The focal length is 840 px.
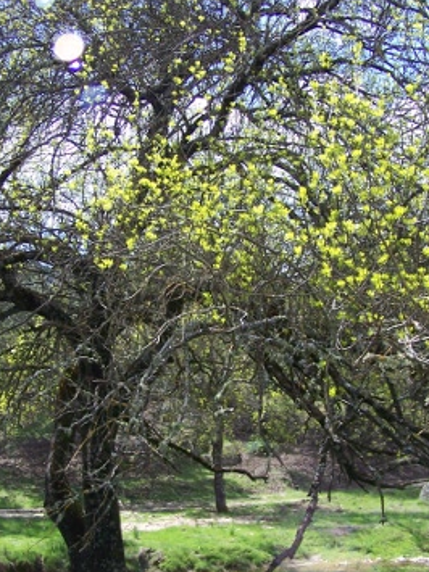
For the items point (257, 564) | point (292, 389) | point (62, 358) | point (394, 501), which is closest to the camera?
point (292, 389)

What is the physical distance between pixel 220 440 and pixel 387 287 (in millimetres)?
5983

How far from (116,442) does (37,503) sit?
19417 millimetres

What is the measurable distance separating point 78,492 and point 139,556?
27.1 feet

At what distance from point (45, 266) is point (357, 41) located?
16.6 feet

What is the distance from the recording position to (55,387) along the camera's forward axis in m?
12.2

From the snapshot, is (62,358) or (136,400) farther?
(62,358)

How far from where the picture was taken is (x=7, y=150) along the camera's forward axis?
34.0 feet

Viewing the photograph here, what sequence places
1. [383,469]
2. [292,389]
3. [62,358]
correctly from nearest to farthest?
[383,469]
[292,389]
[62,358]

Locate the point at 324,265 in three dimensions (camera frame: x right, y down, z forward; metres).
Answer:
(0.83, -0.16, 6.38)

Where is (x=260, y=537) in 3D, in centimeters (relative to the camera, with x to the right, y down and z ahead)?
(110, 601, 1982)

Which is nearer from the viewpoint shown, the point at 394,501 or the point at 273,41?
the point at 273,41

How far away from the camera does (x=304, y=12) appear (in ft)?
35.2

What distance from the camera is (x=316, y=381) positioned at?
7481mm

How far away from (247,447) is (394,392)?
29.9 metres

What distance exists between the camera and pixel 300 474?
3416 centimetres

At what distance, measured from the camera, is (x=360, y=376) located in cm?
681

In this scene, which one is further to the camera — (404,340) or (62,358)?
(62,358)

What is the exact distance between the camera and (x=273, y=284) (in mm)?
7549

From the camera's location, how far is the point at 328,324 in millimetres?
7160

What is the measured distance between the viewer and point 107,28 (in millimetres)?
9878

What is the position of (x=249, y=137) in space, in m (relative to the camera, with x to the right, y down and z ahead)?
(0.36, -1.55, 8.87)

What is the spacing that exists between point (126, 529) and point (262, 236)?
15602 millimetres
